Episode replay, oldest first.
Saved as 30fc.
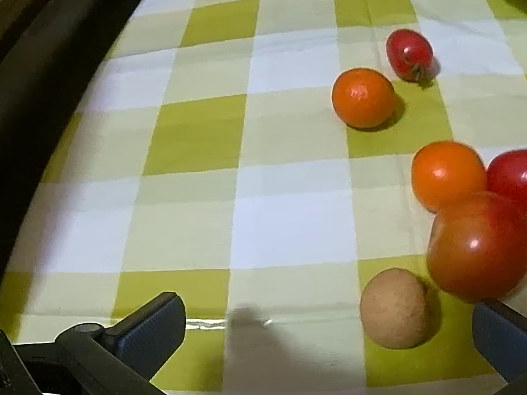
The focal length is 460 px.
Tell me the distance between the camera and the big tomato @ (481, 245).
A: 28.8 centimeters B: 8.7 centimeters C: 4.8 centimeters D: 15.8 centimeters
D
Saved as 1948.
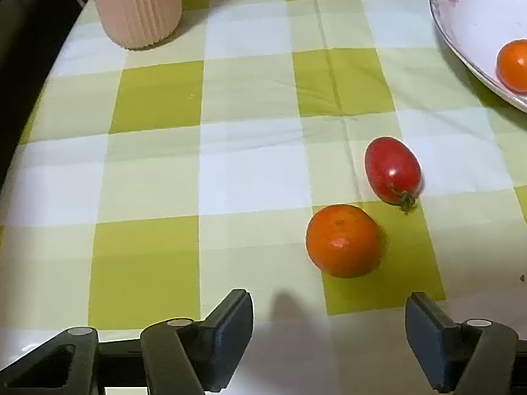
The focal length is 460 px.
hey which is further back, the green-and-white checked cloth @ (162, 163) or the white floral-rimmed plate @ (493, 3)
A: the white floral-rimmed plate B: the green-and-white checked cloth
A
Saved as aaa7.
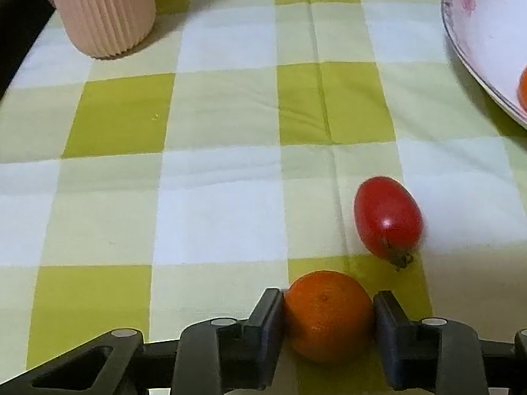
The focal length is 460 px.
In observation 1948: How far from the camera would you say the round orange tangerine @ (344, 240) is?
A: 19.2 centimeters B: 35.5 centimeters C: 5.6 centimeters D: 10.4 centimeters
A
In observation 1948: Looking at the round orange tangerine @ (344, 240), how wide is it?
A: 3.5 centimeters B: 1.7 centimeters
A
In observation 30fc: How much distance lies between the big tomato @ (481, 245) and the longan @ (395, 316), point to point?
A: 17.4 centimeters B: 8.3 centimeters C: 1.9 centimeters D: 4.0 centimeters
D
